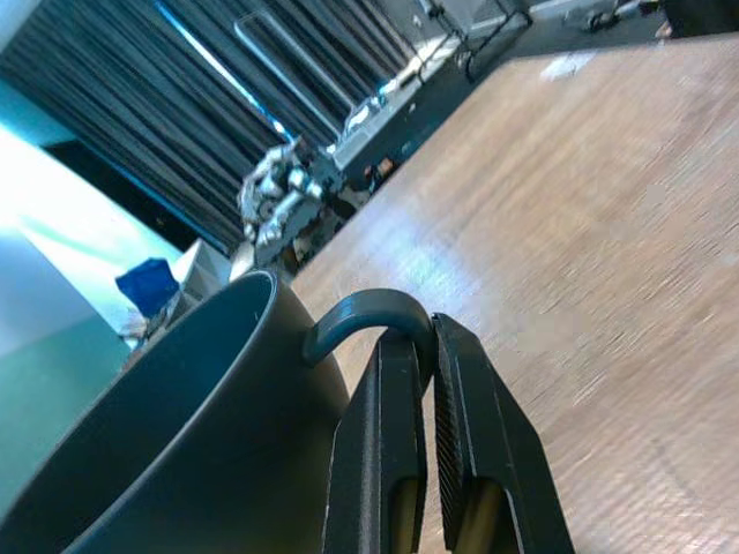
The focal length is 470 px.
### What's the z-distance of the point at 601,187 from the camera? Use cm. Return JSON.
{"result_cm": 25.6}

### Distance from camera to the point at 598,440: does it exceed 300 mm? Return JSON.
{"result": false}

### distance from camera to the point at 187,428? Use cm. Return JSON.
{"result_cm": 8.7}

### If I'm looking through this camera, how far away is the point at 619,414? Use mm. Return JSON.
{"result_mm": 166}

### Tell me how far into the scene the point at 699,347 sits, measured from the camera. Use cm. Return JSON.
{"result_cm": 16.0}

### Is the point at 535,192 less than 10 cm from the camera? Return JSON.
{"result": false}

